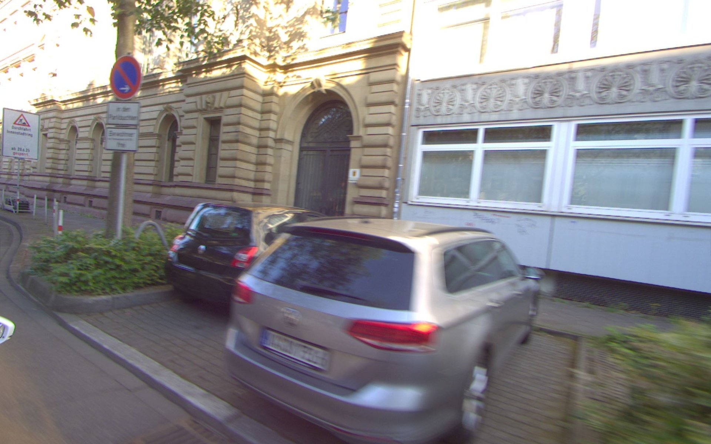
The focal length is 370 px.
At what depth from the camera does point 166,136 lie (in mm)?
14884

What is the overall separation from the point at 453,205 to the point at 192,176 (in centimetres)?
899

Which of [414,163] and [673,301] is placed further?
[414,163]

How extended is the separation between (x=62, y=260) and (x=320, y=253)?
4.66 m

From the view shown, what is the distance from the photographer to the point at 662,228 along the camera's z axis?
664 centimetres

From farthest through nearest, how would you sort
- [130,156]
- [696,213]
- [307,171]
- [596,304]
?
1. [307,171]
2. [596,304]
3. [696,213]
4. [130,156]

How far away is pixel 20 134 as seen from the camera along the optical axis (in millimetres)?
15925

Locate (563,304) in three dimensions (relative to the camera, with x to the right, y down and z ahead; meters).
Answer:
(4.08, 1.38, 7.22)

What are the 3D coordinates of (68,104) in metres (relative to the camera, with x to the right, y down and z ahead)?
(-15.43, -6.55, 19.53)

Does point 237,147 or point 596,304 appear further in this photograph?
point 237,147

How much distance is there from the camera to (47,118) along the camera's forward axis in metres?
20.3

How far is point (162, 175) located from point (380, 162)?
1008 centimetres

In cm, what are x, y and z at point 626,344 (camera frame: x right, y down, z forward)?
(335, 135, 455)

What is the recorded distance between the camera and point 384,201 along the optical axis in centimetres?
948

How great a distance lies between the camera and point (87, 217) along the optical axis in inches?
666

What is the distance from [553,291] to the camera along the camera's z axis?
7781 mm

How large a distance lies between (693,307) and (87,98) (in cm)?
2375

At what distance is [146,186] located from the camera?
49.0ft

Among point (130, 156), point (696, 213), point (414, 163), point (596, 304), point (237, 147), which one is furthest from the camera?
point (237, 147)

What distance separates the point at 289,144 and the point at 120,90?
6.98m

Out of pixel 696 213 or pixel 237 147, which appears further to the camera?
pixel 237 147

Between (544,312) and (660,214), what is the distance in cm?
284

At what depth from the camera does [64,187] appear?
64.1 feet
